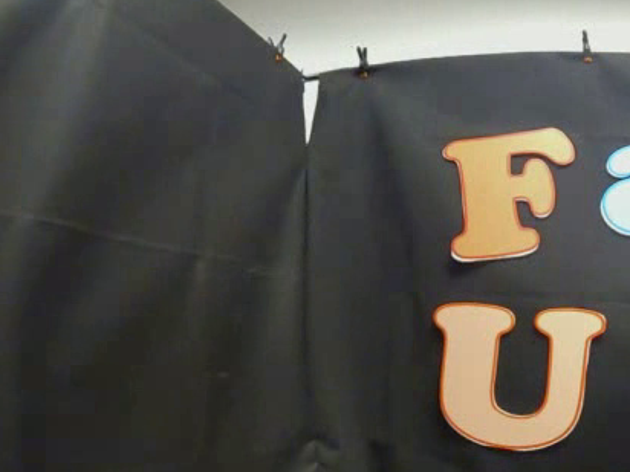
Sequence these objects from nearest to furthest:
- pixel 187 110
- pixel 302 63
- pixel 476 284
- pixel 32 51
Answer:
pixel 32 51
pixel 187 110
pixel 476 284
pixel 302 63

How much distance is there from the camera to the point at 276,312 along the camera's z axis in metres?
0.929

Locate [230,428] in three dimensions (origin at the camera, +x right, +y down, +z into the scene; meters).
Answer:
(-0.149, 0.360, 0.752)

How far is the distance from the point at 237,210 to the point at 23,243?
16.90 inches

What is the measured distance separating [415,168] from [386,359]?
48.0cm

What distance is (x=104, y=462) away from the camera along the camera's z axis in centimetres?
52.7

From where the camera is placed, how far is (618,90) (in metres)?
0.888

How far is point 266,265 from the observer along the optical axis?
0.932 m

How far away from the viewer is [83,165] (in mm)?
587

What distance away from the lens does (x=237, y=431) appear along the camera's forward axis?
0.766 metres

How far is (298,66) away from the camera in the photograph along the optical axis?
1.298 m

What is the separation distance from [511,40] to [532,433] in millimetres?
1036

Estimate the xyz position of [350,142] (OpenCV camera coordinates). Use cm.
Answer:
(8.2, -25.5, 114.7)

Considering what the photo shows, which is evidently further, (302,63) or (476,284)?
(302,63)

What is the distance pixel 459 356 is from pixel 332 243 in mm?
389

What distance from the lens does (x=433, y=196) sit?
102.1 cm

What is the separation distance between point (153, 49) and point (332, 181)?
544mm

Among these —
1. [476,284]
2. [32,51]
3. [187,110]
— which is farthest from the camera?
[476,284]

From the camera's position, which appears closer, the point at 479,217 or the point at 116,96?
the point at 116,96

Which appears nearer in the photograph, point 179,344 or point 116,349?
point 116,349

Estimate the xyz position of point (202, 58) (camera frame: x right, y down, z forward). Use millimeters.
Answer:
(-206, -370, 822)

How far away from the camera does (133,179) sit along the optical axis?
66.5 centimetres

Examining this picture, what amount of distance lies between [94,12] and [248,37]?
1.356 feet
